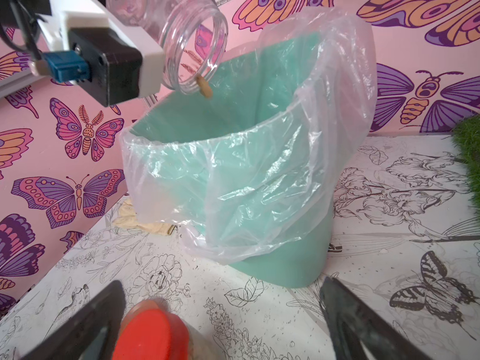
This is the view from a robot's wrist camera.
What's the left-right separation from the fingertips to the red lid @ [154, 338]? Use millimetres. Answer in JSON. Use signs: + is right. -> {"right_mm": -64}
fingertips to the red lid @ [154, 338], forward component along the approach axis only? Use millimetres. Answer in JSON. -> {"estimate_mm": 43}
